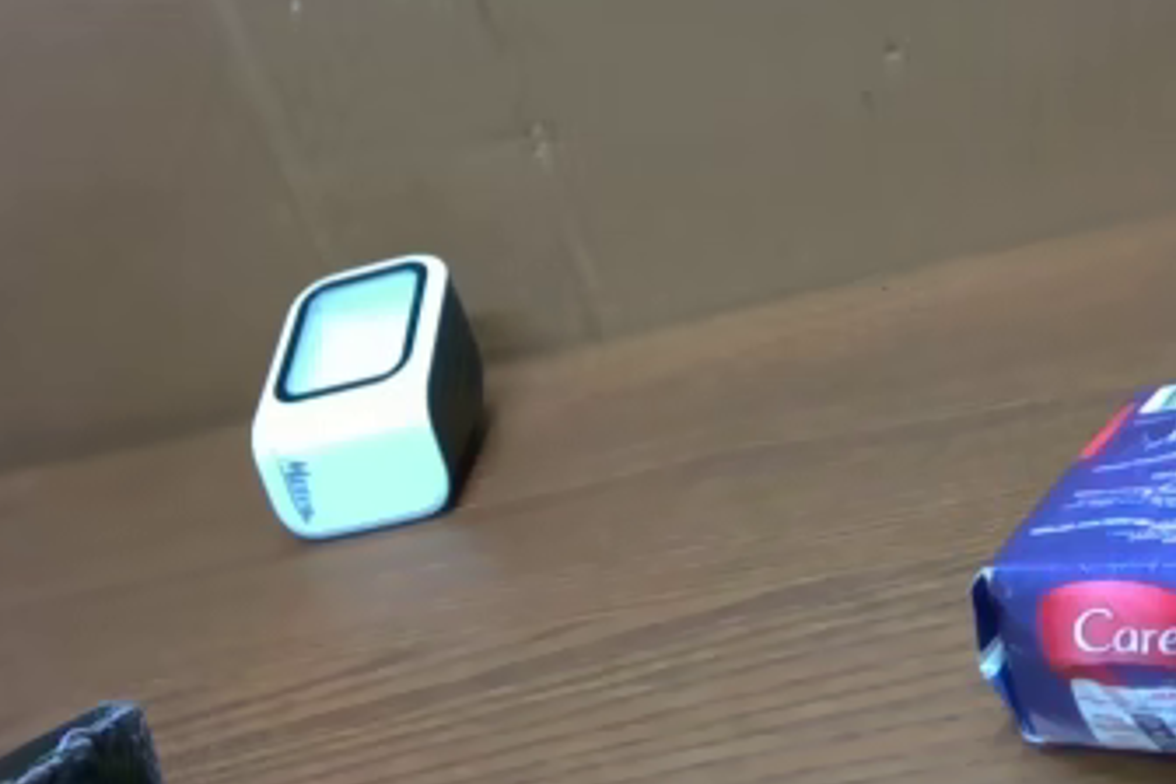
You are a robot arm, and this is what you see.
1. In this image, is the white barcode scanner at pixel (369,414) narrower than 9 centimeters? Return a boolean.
false
